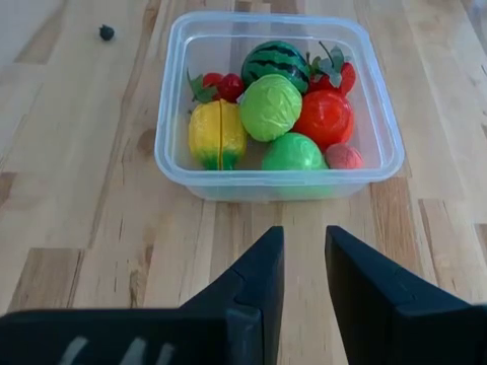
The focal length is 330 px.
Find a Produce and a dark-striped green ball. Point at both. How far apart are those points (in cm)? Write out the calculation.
Produce: at (270, 102), depth ≈ 24.4 cm
Dark-striped green ball: at (275, 57), depth ≈ 27.8 cm
Difference in the image plane ≈ 4.7 cm
Depth difference = 27.8 − 24.4 = 3.4 cm
Total distance = √(difference in the image plane² + depth difference²) = √(4.7² + 3.4²) = 5.8 cm
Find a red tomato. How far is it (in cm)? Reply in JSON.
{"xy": [325, 123], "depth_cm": 27.3}
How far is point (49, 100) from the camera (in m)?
0.31
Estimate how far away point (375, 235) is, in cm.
27.6
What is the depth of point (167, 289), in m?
0.24
